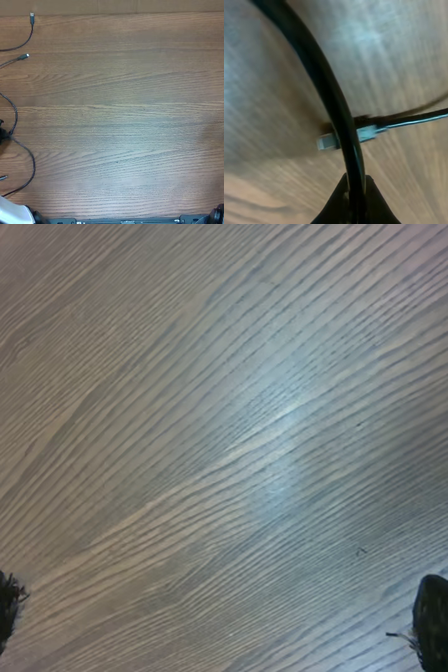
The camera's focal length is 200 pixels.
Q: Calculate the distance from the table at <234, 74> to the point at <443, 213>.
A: Approx. 0.242 meters.
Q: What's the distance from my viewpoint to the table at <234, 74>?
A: Approx. 0.081 meters.
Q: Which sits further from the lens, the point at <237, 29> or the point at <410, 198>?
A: The point at <410, 198>.
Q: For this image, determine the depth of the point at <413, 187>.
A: Approx. 0.163 meters.
